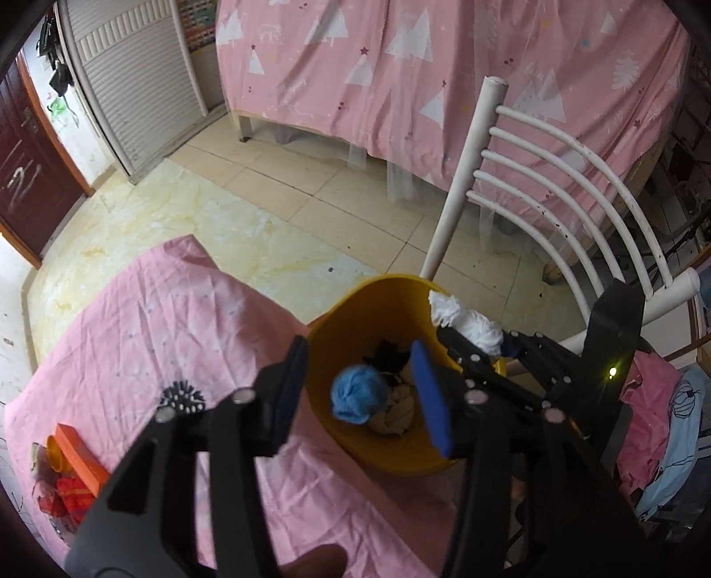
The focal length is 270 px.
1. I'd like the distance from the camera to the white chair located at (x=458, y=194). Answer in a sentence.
The distance between the lens and the white chair located at (x=458, y=194) is 381mm.
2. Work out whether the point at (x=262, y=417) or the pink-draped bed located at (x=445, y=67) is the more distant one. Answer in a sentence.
Of the point at (x=262, y=417) and the pink-draped bed located at (x=445, y=67), the one farther from the camera is the pink-draped bed located at (x=445, y=67).
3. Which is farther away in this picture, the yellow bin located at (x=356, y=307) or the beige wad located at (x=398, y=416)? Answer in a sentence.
Measured from the camera, the farther of the yellow bin located at (x=356, y=307) and the beige wad located at (x=398, y=416) is the beige wad.
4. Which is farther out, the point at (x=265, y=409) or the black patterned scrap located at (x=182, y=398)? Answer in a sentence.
Of the point at (x=265, y=409) and the black patterned scrap located at (x=182, y=398), the more remote from the camera is the black patterned scrap located at (x=182, y=398).
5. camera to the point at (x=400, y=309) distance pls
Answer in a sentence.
In this image, the depth of the point at (x=400, y=309) is roughly 391mm.
